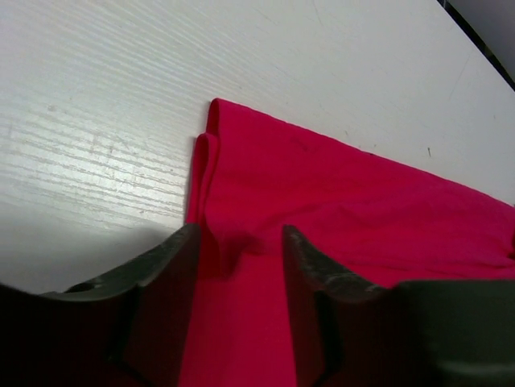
Would the gripper still be short of the cloth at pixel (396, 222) after advancing 0.2 m in the direction it points? Answer: No
How far sideways must you move the gripper to be aligned with the cloth? Report lengths in meters. Answer: 0.130 to the right
